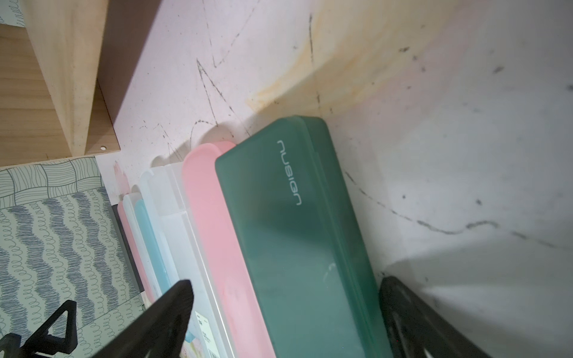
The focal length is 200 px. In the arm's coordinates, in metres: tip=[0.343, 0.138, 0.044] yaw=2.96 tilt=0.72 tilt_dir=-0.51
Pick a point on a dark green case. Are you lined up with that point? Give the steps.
Dark green case: at (294, 232)
Where the gripper would land, going straight down: (289, 284)
Gap right in the image ≈ 0.002 m
Gap up in the image ≈ 0.027 m
Image right, in the arm's axes = (cos(yaw), sin(yaw)) = (cos(2.96), sin(2.96)) = (-0.984, 0.181)
Image up, in the arm's axes = (-sin(yaw), cos(yaw)) = (-0.181, -0.984)
Move = gap right × image right + gap up × image up = 0.002 × (-0.984, 0.181) + 0.027 × (-0.181, -0.984) = (-0.007, -0.026) m
Target = tip + move = (0.343, 0.138) + (-0.007, -0.026) = (0.336, 0.112) m
Length of the move = √((-0.007)² + (-0.026)²) = 0.027 m
Lined up (within 0.02 m)? 0.027 ≥ 0.02, so no
